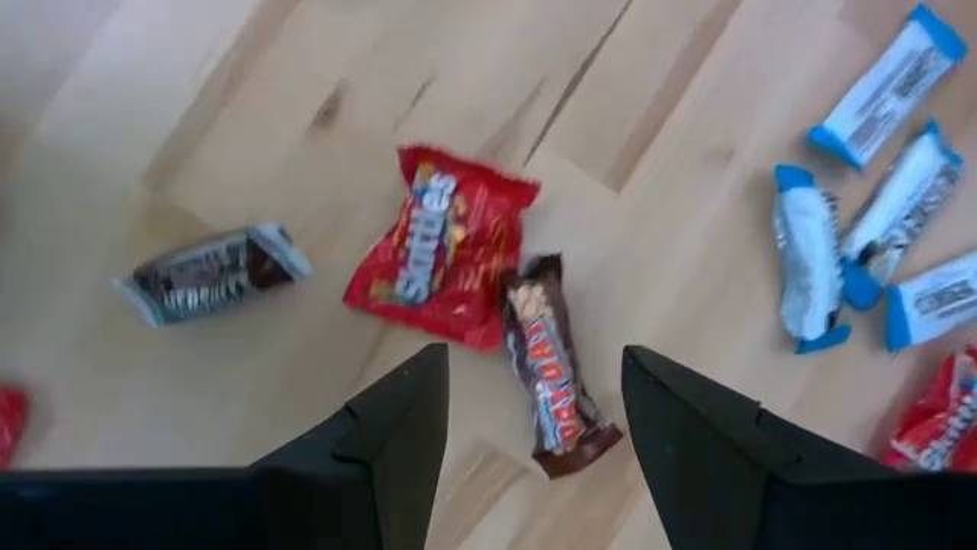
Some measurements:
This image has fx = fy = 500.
From the camera's view, the hand is located, with respect to the red packet at (432, 243), on the right.
Direction to move the gripper sideways, away from the dark brown bar at (551, 367): left.
The way the dark brown bar at (551, 367) must go, vertically in the frame, to land at the red packet at (432, 243) is up.
